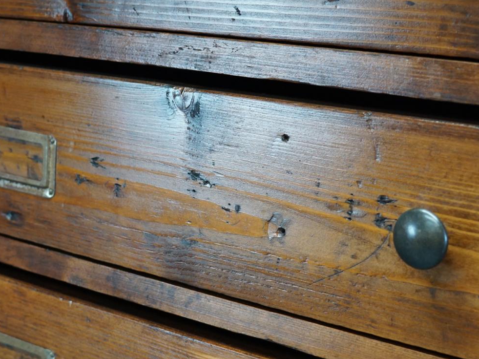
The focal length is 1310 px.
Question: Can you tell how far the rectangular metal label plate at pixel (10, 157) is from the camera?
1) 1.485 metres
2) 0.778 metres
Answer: 2

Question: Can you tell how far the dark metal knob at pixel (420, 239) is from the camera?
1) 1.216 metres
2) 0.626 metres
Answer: 2

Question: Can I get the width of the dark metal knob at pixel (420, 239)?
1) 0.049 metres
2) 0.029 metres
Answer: 2

